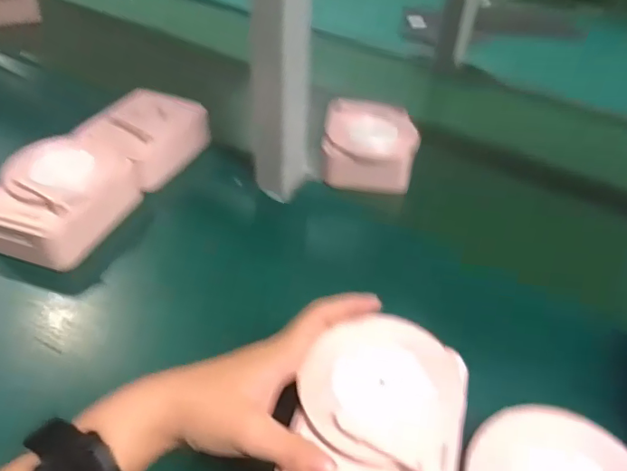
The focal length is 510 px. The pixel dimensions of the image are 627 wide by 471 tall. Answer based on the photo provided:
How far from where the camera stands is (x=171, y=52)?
1.759 metres

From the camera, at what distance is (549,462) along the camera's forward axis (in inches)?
11.36

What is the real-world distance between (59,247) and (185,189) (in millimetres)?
141

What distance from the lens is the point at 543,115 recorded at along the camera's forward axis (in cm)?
76.5

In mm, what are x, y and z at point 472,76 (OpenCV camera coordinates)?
(255, -255, 823)

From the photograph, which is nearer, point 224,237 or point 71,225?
point 71,225

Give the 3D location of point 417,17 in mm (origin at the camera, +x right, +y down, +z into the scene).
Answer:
(192, -402, 947)

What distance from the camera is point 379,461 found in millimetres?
287

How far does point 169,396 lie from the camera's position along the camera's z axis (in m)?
0.285

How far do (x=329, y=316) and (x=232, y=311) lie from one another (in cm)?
26.0

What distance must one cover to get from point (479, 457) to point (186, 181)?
0.388 m

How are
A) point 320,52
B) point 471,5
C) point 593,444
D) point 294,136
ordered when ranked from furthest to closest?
point 320,52 → point 471,5 → point 294,136 → point 593,444

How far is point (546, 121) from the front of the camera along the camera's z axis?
2.504ft

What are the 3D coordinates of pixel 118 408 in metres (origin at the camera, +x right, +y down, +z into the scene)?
(-0.106, 0.094, 0.279)

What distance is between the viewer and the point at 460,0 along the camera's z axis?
0.764 metres

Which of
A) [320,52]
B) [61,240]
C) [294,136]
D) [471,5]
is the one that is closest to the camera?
[61,240]

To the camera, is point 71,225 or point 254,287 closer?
point 71,225

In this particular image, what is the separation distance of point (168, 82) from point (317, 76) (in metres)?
0.953

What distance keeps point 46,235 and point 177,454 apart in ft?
0.745

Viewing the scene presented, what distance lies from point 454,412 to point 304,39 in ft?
1.071

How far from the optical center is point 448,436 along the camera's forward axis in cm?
29.8

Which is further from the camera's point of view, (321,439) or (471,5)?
(471,5)

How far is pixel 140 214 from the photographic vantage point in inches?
20.61
